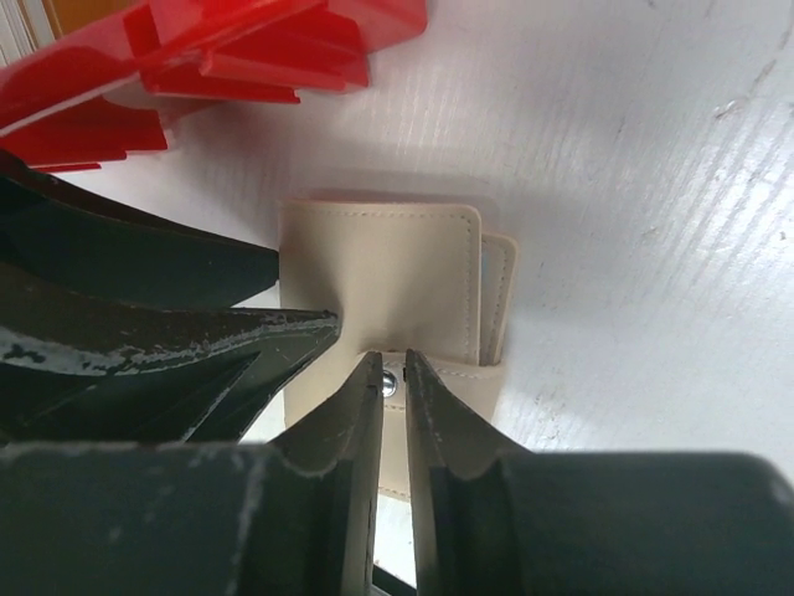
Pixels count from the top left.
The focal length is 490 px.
how far is the hand from the card holder located at (412, 273) at the finger tips
A rough figure will do. Use a full sentence.
=> Right now, the card holder located at (412, 273) is 3 cm from the gripper tips.
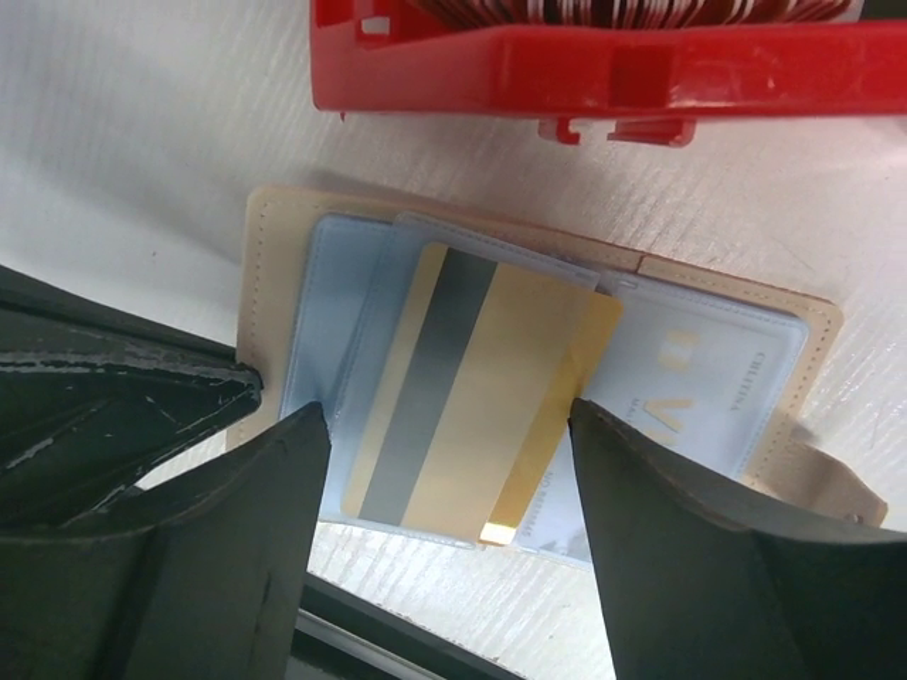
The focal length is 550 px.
how far is the hand from the striped card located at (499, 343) at the finger tips
A rough figure will do. Use a full sentence.
=> Right now, the striped card is 2 cm from the gripper tips.
